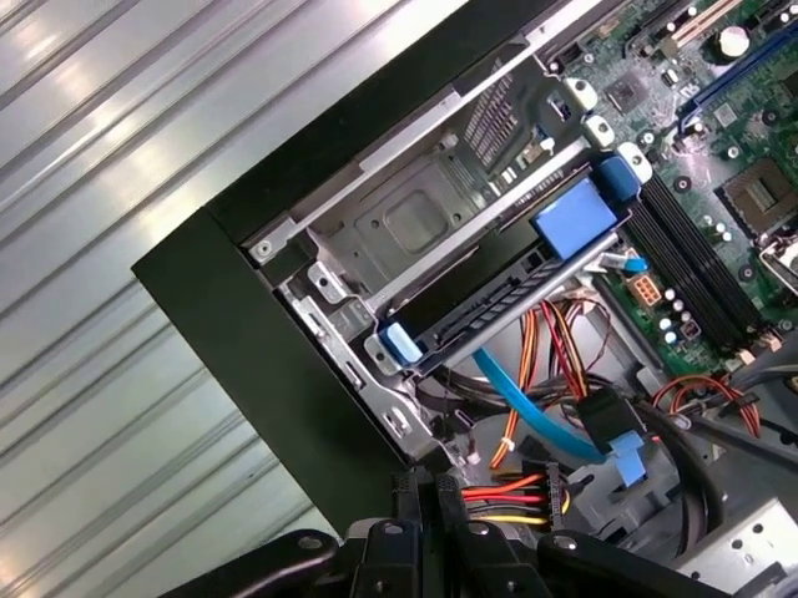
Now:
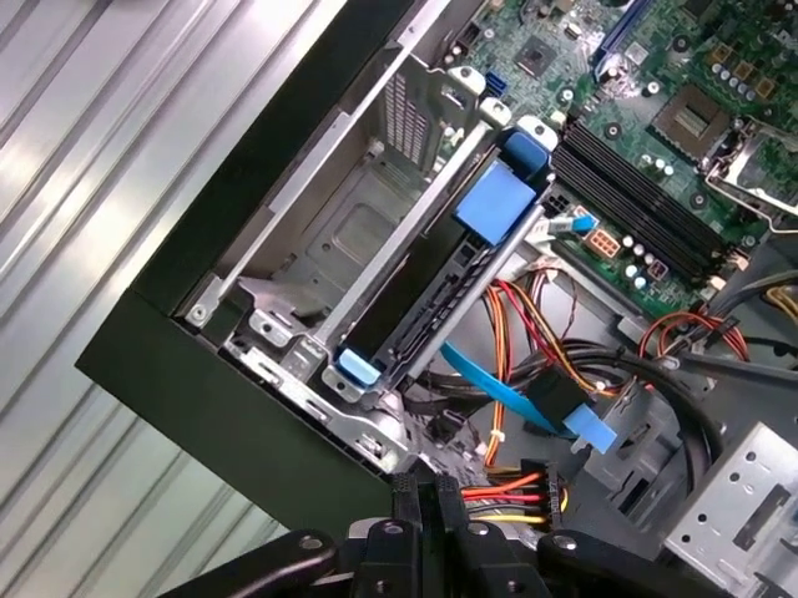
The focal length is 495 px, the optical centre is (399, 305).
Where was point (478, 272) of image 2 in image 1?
[536, 283]
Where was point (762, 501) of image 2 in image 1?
[757, 575]
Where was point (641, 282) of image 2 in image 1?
[671, 337]
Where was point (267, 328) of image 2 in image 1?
[323, 282]
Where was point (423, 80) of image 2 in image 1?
[534, 83]
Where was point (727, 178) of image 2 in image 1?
[781, 259]
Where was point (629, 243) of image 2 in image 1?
[670, 296]
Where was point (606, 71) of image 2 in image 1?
[692, 125]
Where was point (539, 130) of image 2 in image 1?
[636, 160]
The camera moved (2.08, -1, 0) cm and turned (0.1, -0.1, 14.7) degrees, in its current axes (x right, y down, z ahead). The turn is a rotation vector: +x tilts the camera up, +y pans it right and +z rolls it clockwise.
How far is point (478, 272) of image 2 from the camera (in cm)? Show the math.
In image 1: (536, 283)
Lens distortion: small
Corrected for the turn = (536, 283) rotated by (-0.1, 0.1, -14.7) degrees = (527, 250)
Disparity in x = 527 − 478 = 49 px
Pixels from centre = 527 − 399 = 128 px
Depth = (focal length × move right − pixels from centre × move ahead) ÷ disparity = (495 × 2.08 − 128 × 0) ÷ 49 = (1029.6 − 0) ÷ 49 = 1029.6 ÷ 49 = 21.0 cm
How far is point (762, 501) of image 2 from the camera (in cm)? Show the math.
In image 1: (757, 575)
Lens distortion: small
Corrected for the turn = (757, 575) rotated by (-0.1, 0.1, -14.7) degrees = (816, 476)
Disparity in x = 816 − 762 = 54 px
Pixels from centre = 816 − 399 = 417 px
Depth = (focal length × move right − pixels from centre × move ahead) ÷ disparity = (495 × 2.08 − 417 × 0) ÷ 54 = (1029.6 − 0) ÷ 54 = 1029.6 ÷ 54 = 19.1 cm
